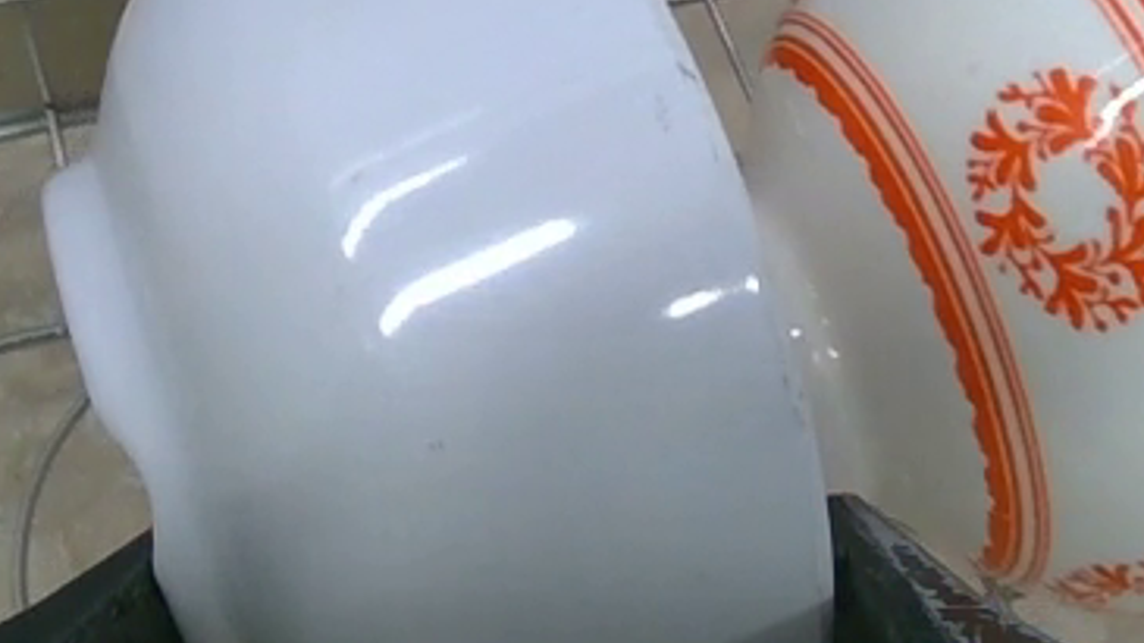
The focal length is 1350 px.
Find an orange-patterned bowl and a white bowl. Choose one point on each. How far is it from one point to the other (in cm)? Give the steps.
Orange-patterned bowl: pixel (1095, 286), depth ~ 13.7 cm
White bowl: pixel (449, 396), depth ~ 10.2 cm
Difference across the image ~ 6.3 cm
Depth difference = 13.7 - 10.2 = 3.5 cm
Distance = sqrt(difference across the image**2 + depth difference**2) = sqrt(6.3**2 + 3.5**2) = 7.2 cm
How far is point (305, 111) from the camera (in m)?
0.105
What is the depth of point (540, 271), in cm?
10.2
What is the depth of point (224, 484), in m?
0.109
